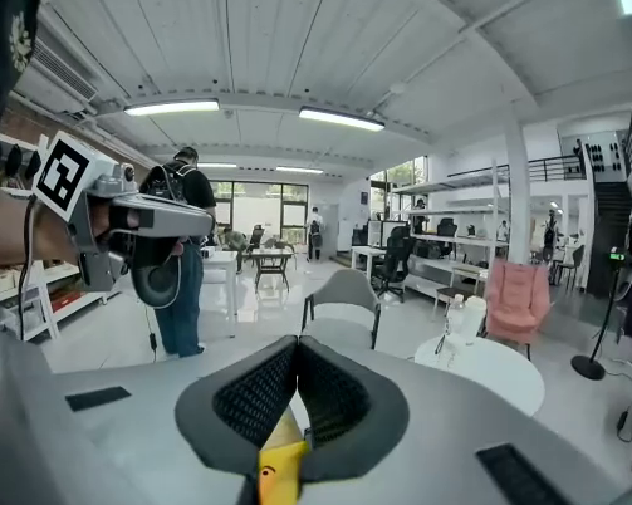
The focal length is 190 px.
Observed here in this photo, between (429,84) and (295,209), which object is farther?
(295,209)

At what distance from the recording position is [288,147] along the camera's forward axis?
3953 millimetres

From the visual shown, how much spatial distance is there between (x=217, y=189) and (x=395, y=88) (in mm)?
4471

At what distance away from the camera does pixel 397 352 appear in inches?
66.18

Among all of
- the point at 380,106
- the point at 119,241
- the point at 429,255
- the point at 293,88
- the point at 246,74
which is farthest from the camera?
the point at 429,255

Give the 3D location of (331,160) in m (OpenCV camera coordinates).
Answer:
(0.396, -2.262, 4.390)

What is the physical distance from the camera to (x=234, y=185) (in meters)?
4.498

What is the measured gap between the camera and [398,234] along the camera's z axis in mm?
2687

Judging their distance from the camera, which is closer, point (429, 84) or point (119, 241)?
point (119, 241)

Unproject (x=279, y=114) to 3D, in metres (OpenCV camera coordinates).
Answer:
(-0.551, -2.211, 2.600)

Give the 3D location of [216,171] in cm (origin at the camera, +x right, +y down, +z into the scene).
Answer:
(-255.1, -210.4, 429.4)

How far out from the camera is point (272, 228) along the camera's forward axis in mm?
4865

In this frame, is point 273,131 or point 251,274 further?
point 251,274

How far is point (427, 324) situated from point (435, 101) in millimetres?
2927

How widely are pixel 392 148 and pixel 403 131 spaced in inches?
42.35

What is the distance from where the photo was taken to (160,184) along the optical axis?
36.25 inches

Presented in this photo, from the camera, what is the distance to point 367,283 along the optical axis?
1.383 meters

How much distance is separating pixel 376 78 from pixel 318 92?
29.66 inches

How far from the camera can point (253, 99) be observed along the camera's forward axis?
6.538 ft

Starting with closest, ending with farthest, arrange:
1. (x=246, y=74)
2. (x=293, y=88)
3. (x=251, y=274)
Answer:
(x=246, y=74) → (x=293, y=88) → (x=251, y=274)

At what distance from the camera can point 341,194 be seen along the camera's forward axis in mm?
5069

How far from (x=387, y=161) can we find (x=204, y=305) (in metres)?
4.728

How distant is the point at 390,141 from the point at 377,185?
184.9 centimetres
